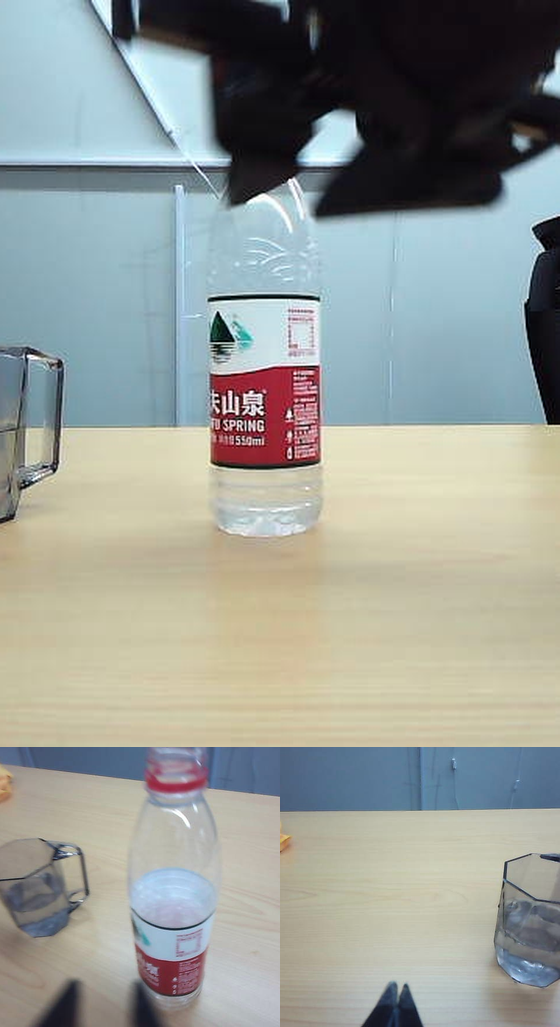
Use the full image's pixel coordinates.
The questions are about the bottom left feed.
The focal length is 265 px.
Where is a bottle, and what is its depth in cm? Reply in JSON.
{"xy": [173, 904], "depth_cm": 16.7}
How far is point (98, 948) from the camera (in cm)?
31.9
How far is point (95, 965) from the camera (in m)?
0.301
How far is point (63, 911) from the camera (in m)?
0.332
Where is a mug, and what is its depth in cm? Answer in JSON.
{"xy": [35, 887], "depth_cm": 27.7}
